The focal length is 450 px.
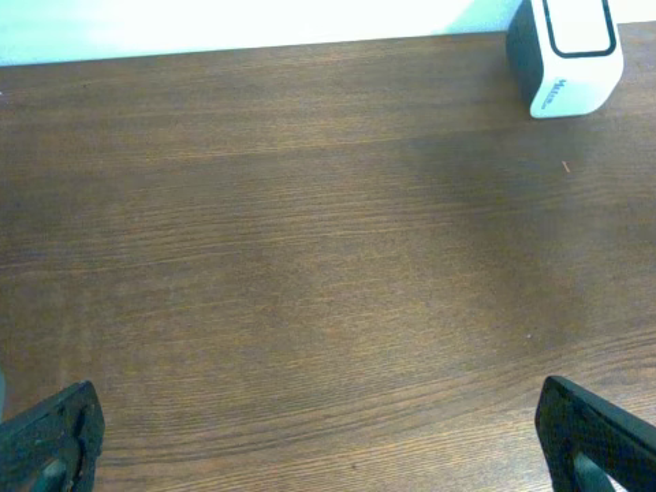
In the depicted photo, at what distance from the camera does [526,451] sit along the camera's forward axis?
1.126ft

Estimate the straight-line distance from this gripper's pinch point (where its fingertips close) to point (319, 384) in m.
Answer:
0.269

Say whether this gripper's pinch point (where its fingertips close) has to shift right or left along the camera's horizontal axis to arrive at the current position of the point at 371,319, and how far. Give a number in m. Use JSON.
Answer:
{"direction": "right", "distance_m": 0.039}

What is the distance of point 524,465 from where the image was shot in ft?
1.112

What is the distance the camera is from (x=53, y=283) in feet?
1.219

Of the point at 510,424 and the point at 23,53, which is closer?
the point at 510,424

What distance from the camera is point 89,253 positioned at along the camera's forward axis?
38.6cm

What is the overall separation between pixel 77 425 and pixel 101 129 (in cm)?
42.7

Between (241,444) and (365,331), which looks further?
(365,331)

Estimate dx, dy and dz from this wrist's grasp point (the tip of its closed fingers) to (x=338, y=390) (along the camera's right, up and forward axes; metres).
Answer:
(0.010, -0.081, 0.257)

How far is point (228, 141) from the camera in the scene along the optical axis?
17.63 inches

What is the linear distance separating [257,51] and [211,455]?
1.370ft

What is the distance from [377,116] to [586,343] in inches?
11.66

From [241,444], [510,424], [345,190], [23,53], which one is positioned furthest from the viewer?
[23,53]

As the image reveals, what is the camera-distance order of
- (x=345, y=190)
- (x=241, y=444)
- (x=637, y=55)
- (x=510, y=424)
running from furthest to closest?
(x=637, y=55) → (x=345, y=190) → (x=510, y=424) → (x=241, y=444)

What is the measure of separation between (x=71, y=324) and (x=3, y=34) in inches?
12.50

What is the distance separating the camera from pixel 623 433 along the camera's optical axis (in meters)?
0.071

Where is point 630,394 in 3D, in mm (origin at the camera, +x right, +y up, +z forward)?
(253, -124, 369)

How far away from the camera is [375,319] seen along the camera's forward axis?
0.380 metres

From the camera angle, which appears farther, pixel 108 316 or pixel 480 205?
pixel 480 205

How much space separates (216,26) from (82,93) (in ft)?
0.520

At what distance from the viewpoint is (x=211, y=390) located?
34.5 centimetres

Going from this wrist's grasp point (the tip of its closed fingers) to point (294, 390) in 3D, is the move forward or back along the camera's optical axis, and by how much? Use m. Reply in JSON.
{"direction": "forward", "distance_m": 0.255}

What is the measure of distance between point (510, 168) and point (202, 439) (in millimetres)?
384

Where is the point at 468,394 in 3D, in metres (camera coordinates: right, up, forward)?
(0.113, -0.120, 0.359)

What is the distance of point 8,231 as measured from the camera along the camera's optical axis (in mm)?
389

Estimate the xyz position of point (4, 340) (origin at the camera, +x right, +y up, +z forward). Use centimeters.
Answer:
(-25.9, -7.6, 34.9)
